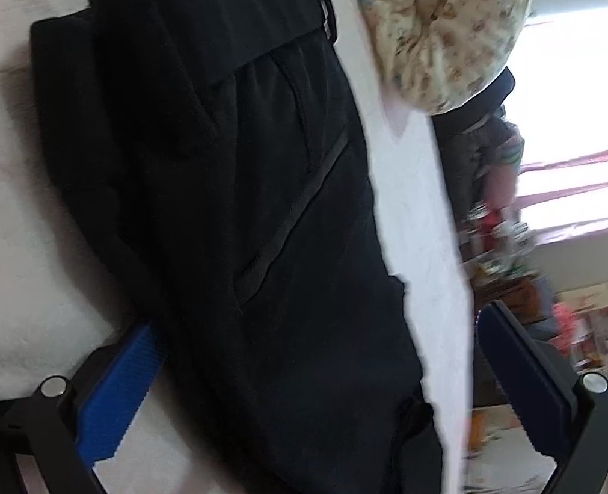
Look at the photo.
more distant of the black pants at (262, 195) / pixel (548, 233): Pixel (548, 233)
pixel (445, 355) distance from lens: 34 inches
